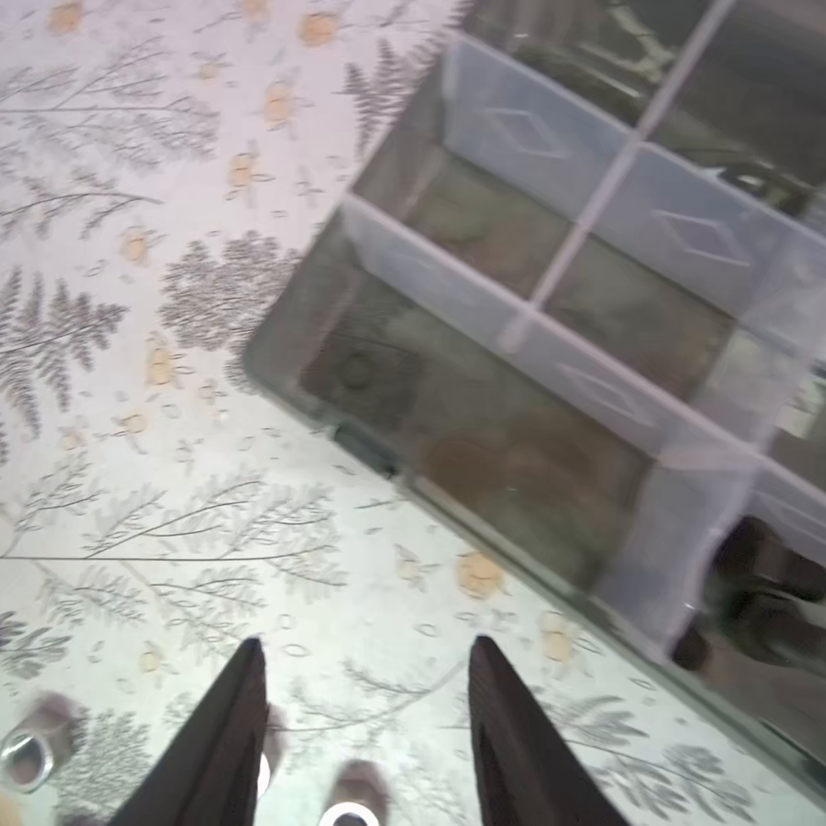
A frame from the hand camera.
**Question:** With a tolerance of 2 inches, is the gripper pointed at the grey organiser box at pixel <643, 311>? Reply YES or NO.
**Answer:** NO

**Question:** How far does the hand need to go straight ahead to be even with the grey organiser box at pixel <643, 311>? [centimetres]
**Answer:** 13.1 centimetres

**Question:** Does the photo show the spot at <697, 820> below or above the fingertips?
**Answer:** below

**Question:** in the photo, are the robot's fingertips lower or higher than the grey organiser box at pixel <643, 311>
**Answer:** lower

